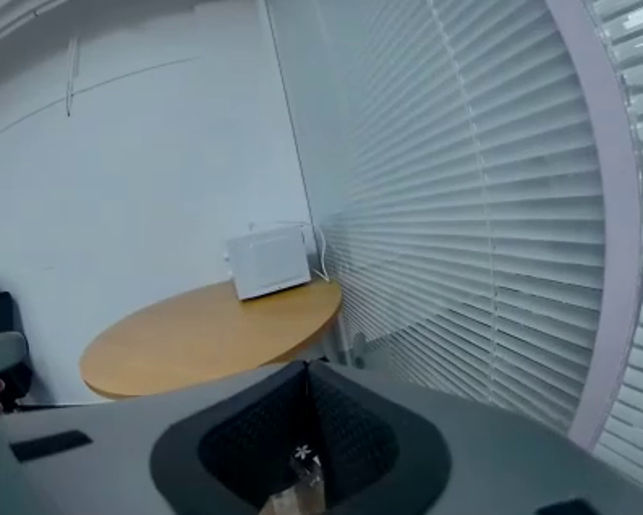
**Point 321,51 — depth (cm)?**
approx. 57.2 cm

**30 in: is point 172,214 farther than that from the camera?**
yes

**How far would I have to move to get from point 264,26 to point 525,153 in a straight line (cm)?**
approx. 138.7 cm

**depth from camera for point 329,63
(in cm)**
approx. 55.6 cm

